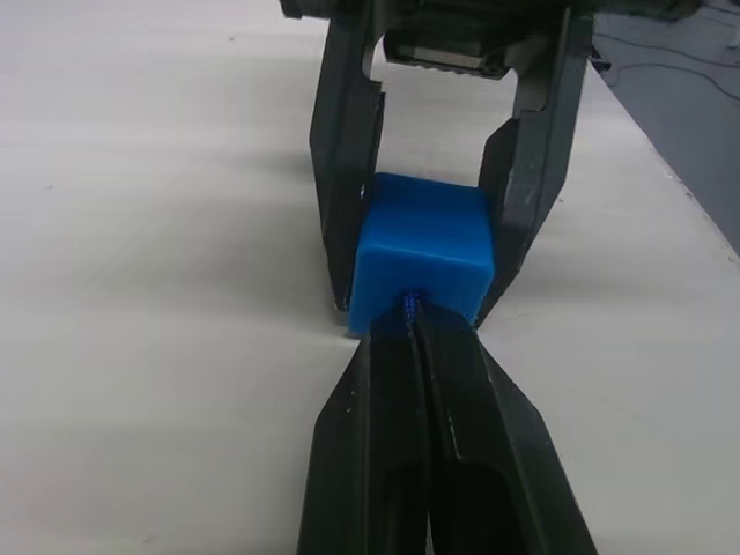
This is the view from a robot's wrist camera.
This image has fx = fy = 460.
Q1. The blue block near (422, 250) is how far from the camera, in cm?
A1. about 9.2 cm

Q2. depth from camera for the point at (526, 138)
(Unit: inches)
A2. about 3.7 in

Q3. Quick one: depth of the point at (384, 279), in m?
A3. about 0.095 m

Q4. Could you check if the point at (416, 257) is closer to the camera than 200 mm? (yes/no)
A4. yes

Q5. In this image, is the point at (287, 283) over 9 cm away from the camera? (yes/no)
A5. yes

